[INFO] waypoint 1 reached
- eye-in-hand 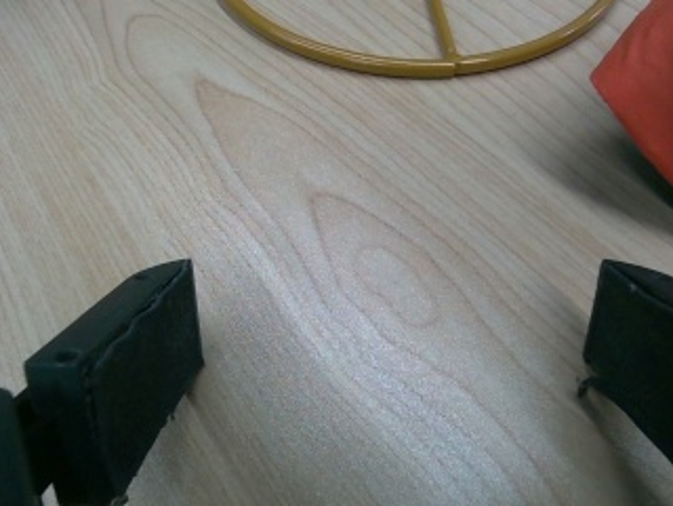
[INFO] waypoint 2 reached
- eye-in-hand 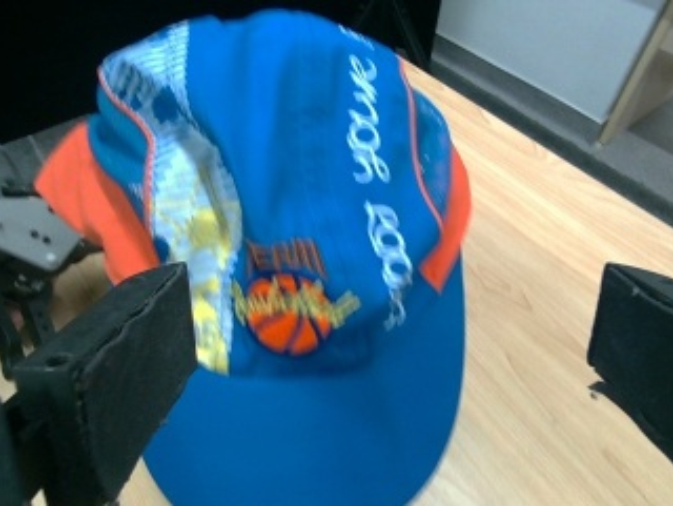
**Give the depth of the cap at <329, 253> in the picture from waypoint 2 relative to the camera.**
15.6 cm.

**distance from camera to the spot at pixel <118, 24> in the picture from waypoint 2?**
131.1 cm.

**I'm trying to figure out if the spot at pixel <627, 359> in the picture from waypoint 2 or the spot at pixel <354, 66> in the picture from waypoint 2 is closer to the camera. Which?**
The spot at pixel <627, 359> in the picture from waypoint 2.

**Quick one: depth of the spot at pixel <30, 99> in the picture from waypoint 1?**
14.1 cm.

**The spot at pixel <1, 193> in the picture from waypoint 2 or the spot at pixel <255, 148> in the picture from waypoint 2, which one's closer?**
The spot at pixel <255, 148> in the picture from waypoint 2.

